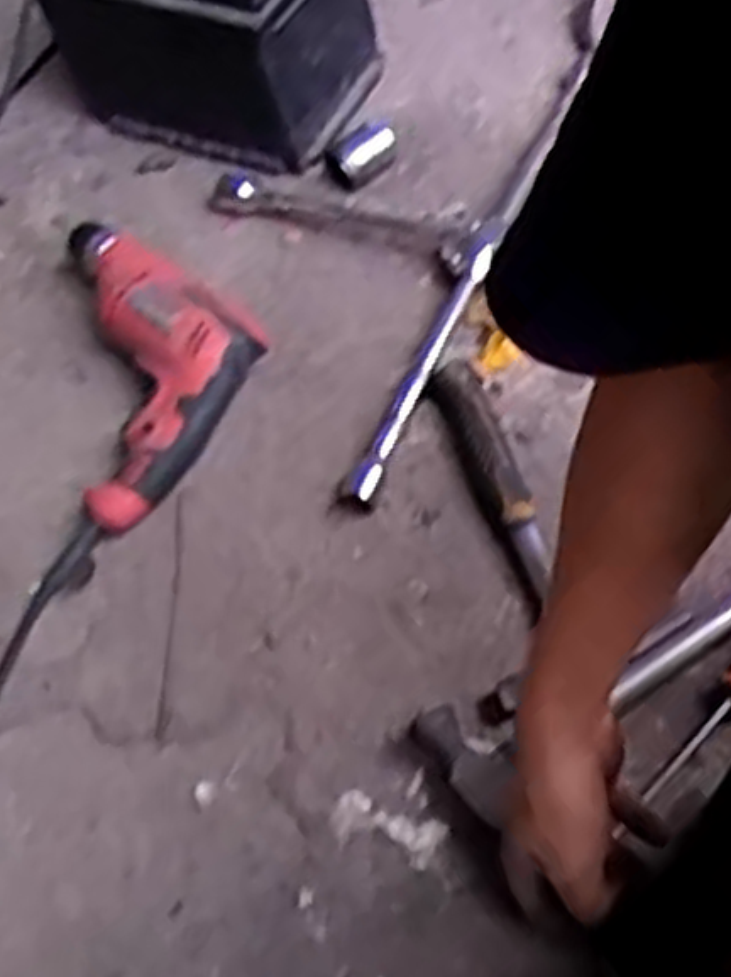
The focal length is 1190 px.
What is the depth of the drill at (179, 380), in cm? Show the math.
Endpoints: (98, 222), (115, 536)
Real span ≈ 24.5 cm
Span in pixels = √((115 − 98)² + (536 − 222)²) = 314 px
Depth = focal length × real span / span in pixels = 1190 × 24.5 / 314 = 92.9 cm
